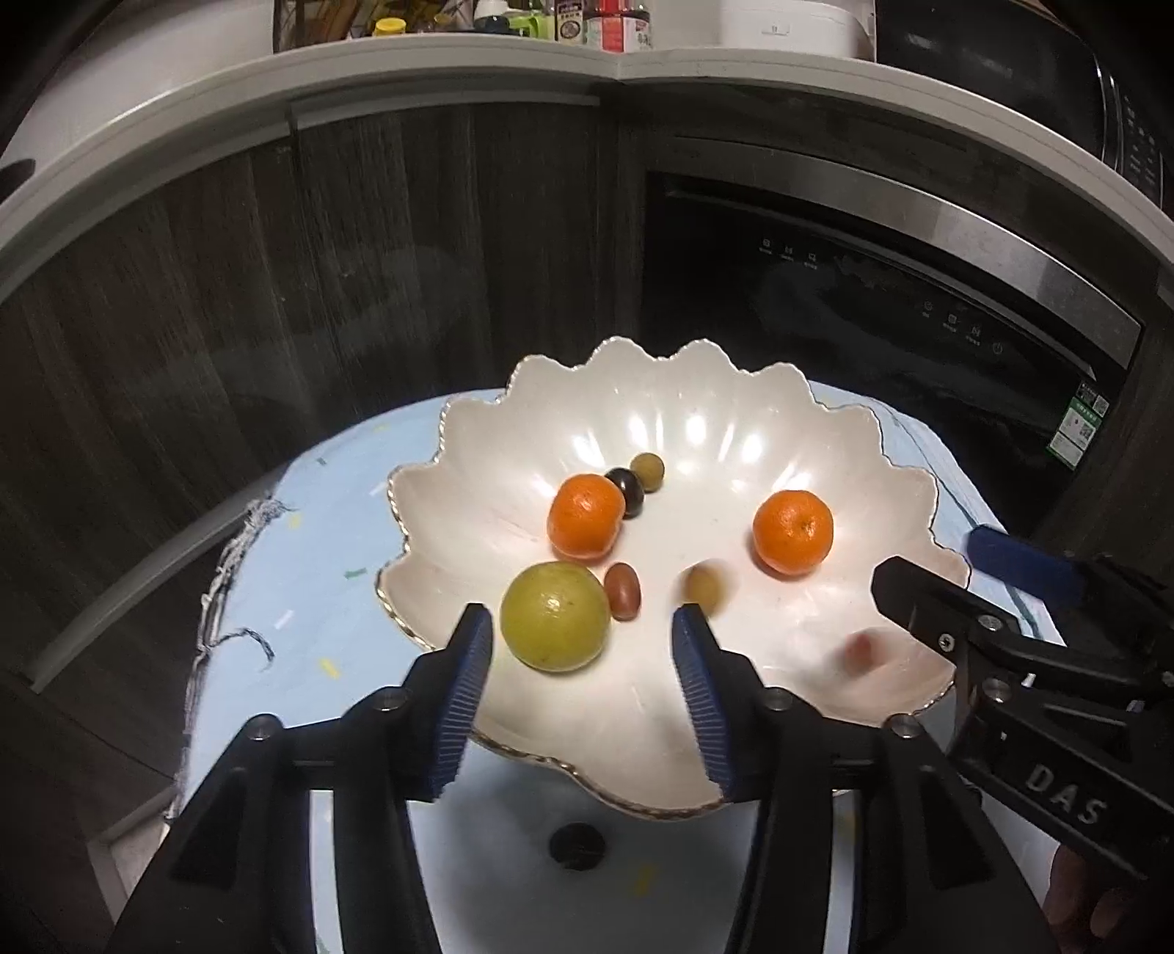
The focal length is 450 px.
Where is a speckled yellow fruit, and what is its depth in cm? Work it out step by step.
Position in the image: (556, 614)
Opposite edges: (547, 671), (562, 562)
Size in the image = sqrt((562 - 547)**2 + (671 - 562)**2) = 110 px
Physical size ~ 4.7 cm
Depth = focal length * physical size / size in the image = 450 * 4.7 / 110 = 19.2 cm
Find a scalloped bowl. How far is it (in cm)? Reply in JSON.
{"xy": [735, 435], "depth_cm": 28.8}
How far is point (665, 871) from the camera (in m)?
0.135
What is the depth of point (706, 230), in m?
0.449
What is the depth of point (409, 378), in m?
0.453
